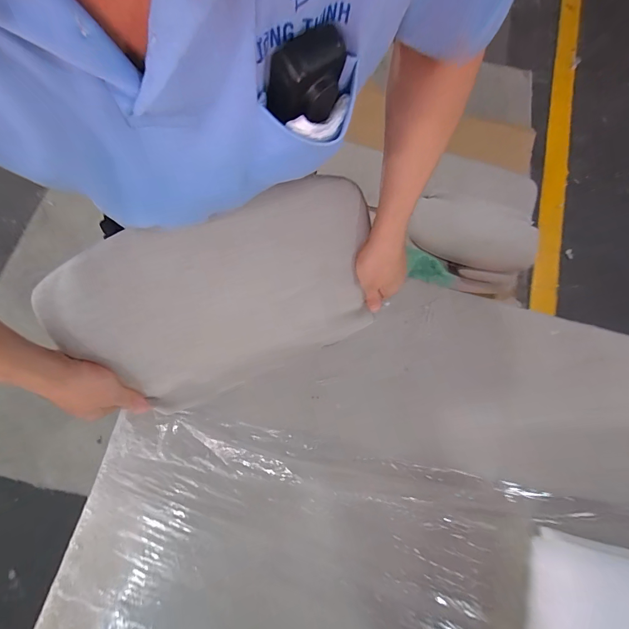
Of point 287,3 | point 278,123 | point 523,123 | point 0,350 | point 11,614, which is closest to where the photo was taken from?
point 287,3

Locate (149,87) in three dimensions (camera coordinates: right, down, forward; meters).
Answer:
(-0.091, -0.125, 0.180)

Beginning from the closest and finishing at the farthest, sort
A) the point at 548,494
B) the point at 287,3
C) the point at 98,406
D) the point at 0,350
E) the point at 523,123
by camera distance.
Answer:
1. the point at 287,3
2. the point at 0,350
3. the point at 98,406
4. the point at 548,494
5. the point at 523,123

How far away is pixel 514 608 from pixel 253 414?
0.428 meters

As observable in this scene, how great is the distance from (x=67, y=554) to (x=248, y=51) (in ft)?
2.034

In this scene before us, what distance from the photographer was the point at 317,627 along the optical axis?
0.418 meters

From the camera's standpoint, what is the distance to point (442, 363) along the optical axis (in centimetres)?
52.6

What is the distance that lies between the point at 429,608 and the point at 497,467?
0.210 meters

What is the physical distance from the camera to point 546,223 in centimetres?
151.0

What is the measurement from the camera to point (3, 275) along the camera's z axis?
4.201ft

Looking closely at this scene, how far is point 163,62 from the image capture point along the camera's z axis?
6.59 inches

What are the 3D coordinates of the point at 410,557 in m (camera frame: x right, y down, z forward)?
(0.131, 0.333, 0.446)

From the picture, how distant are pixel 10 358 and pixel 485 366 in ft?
2.048

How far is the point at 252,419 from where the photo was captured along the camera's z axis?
0.494 m

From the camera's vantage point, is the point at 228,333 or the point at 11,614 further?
the point at 11,614

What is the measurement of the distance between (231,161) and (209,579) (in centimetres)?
50.5

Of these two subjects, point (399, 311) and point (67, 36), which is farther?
point (399, 311)

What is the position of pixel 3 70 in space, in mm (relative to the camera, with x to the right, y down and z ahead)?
(-150, -117, 158)

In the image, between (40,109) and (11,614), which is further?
(11,614)

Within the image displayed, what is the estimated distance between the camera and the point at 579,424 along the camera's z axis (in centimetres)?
51.4

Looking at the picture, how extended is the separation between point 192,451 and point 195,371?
0.115 meters

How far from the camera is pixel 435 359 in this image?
527 mm

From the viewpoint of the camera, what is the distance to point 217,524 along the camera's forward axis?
45.0 cm
